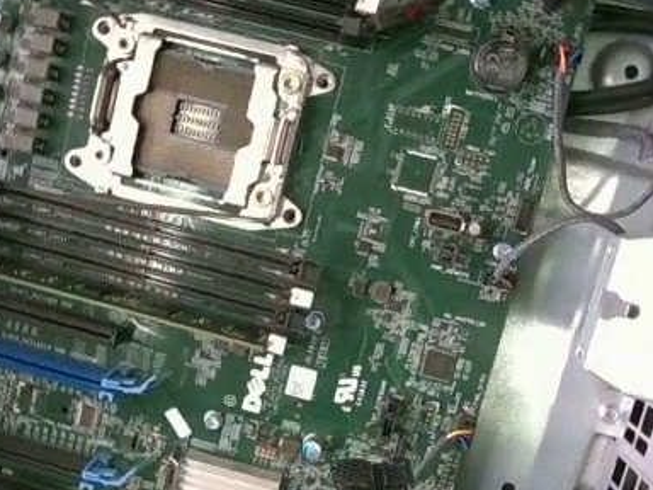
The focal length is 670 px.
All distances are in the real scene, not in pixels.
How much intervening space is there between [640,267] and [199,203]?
0.17 m

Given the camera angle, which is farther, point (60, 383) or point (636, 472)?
point (60, 383)

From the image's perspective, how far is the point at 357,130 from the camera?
0.912 ft

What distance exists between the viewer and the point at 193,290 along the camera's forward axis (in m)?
0.28

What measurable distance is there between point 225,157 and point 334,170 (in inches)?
1.79

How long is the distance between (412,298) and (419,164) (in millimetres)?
56

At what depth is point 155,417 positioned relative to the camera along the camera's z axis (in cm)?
29.1

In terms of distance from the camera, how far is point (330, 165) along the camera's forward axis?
28.0cm

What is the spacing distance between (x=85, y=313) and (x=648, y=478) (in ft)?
0.79

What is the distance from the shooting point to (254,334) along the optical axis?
27.7cm

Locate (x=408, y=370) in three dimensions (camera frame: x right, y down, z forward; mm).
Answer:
(35, 53, 280)

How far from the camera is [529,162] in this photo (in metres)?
0.27

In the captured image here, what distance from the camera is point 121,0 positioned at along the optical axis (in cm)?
28.5

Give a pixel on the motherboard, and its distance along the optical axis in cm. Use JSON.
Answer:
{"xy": [395, 205], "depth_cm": 27.8}

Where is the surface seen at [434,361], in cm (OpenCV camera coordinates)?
(4.5, 4.9, 27.9)

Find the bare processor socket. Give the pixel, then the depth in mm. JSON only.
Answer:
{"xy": [199, 119], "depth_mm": 282}

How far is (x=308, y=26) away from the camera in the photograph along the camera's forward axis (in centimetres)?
27.5
